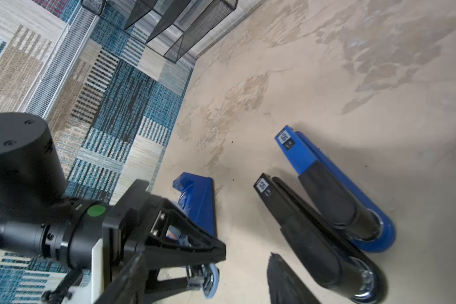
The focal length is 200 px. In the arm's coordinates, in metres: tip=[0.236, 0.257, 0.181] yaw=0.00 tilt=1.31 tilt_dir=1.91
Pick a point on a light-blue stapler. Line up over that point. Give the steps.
Light-blue stapler: pixel (210, 281)
Going straight down, the gripper lands at: (317, 287)
Offset right in the image ≈ -0.071 m
Offset up in the image ≈ 0.009 m
Image right, in the arm's axes = (cos(yaw), sin(yaw)) = (cos(0.00), sin(0.00)) = (1.000, 0.000)
Image up, in the arm's axes = (-sin(yaw), cos(yaw)) = (0.000, 1.000)
Move = offset right × image right + offset up × image up = -0.071 × (1.000, 0.000) + 0.009 × (0.000, 1.000) = (-0.071, 0.009) m
Target = tip + move = (0.236, 0.257) + (-0.071, 0.009) = (0.165, 0.266) m
Length of the move = √((-0.071)² + 0.009²) = 0.072 m
Lined up already (within 0.02 m)? 0.072 ≥ 0.02, so no
